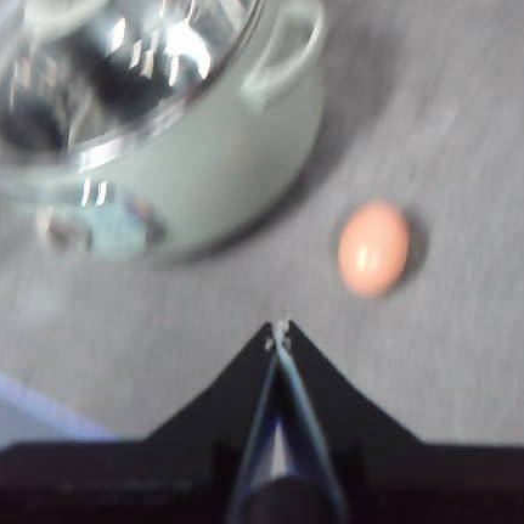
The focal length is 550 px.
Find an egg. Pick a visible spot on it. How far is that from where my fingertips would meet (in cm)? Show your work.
Where the fingertips would meet: pixel (279, 336), depth ≈ 13.4 cm
Egg: pixel (373, 247), depth ≈ 33.2 cm
Ahead = object depth - fingertip depth = 33.2 - 13.4 = 19.8 cm
Right of the fingertips ≈ 5.7 cm
Down from the fingertips ≈ -1.6 cm
Total distance = sqrt(ahead^2 + right^2 + down^2) = sqrt(19.8^2 + 5.7^2 + (-1.6)^2) = 20.7 cm
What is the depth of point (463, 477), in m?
0.054
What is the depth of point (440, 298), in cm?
34.1
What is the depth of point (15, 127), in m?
0.415
